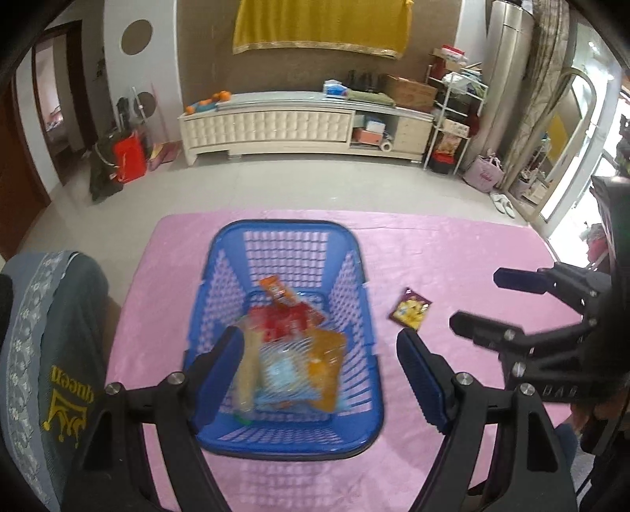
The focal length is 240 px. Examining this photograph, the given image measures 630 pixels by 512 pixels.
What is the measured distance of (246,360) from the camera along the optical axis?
0.242 metres

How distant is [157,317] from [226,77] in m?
1.690

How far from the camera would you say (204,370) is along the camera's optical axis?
0.078 m

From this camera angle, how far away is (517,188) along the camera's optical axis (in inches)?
60.37

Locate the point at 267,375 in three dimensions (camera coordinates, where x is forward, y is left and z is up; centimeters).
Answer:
(22.8, 5.2, -11.5)

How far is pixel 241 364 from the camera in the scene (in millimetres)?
240

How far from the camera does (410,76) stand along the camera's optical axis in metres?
1.296

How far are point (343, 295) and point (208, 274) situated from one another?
16.8cm

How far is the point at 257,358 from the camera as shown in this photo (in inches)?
9.65

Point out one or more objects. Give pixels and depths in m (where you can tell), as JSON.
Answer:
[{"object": "clear blue-striped bag", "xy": [282, 370]}, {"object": "blue basket", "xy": [284, 441]}, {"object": "long white cabinet", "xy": [276, 126], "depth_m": 1.304}, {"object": "slim orange packet", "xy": [276, 294], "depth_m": 0.333}, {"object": "red packet", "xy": [284, 321], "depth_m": 0.320}, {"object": "pink table", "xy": [453, 252], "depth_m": 0.471}]

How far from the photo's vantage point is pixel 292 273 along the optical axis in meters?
0.362

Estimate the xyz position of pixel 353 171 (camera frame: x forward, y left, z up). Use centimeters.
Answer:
(143.4, -22.1, 57.9)

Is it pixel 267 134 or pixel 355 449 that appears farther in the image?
pixel 267 134

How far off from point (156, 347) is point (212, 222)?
0.916ft

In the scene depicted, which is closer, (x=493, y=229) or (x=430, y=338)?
(x=430, y=338)

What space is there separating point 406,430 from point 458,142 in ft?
5.962

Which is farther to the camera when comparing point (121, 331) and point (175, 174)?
point (175, 174)

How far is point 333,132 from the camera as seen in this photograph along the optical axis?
4.543 ft
